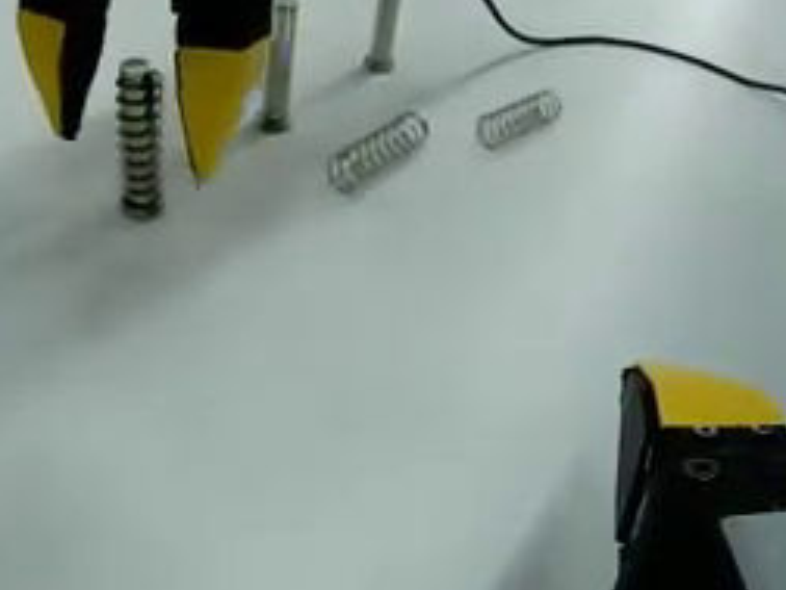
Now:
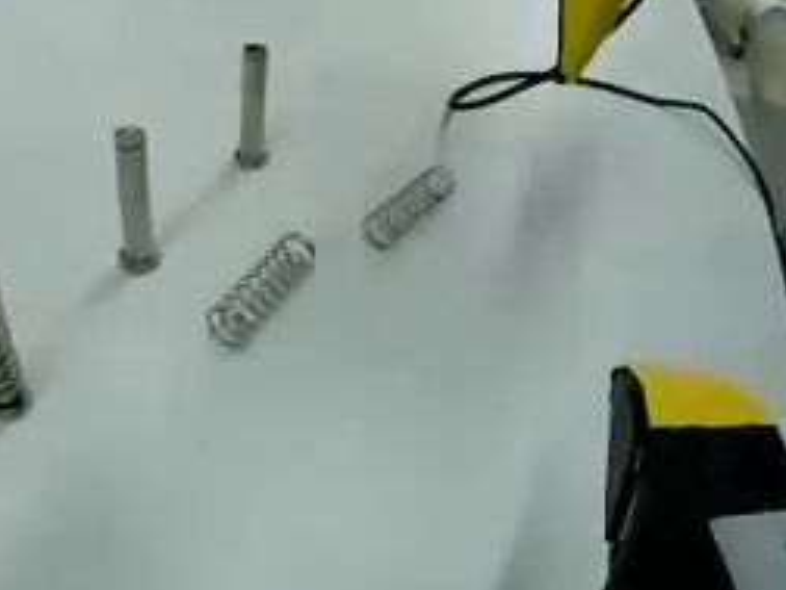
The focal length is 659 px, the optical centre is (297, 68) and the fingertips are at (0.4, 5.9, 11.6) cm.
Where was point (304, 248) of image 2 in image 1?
[420, 127]
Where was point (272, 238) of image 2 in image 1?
[393, 122]
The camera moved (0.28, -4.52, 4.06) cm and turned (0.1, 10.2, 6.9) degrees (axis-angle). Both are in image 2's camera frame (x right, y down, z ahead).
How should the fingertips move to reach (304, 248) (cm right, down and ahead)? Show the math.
In image 1: (420, 127)
Lens distortion: small
With the camera's turn undone = (420, 127) rotated by (-0.1, -10.2, -6.9) degrees = (308, 119)
Shift in y = 119 − 248 = -129 px
Pixels from centre = 119 − 68 = 51 px
Depth = (focal length × move down − pixels from centre × move ahead) / shift = (659 × (-4.52) − 51 × 4.06) / (-129) = (-2978.68 − 207.06) / (-129) = -3185.74 / (-129) = 24.7 cm
Right of the camera ≈ 0.3 cm
Down from the camera ≈ 6.9 cm
From the fingertips = (right, down, depth) − fingertips = (0.3, 6.9, 24.7) − (0.4, 5.9, 11.6) = (-0.1, 1.0, 13.1) cm
If I closed now, would that point be between the fingertips? no
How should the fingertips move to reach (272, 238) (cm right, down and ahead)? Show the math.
In image 1: (393, 122)
Lens distortion: small
With the camera's turn undone = (393, 122) rotated by (-0.1, -10.2, -6.9) degrees = (281, 118)
Shift in y = 118 − 238 = -120 px
Pixels from centre = 118 − 68 = 50 px
Depth = (focal length × move down − pixels from centre × move ahead) / shift = (659 × (-4.52) − 50 × 4.06) / (-120) = (-2978.68 − 203) / (-120) = -3181.68 / (-120) = 26.5 cm
Right of the camera ≈ -1.0 cm
Down from the camera ≈ 7.0 cm
From the fingertips = (right, down, depth) − fingertips = (-1.0, 7.0, 26.5) − (0.4, 5.9, 11.6) = (-1.4, 1.1, 14.9) cm
If I closed now, would that point be between the fingertips? no
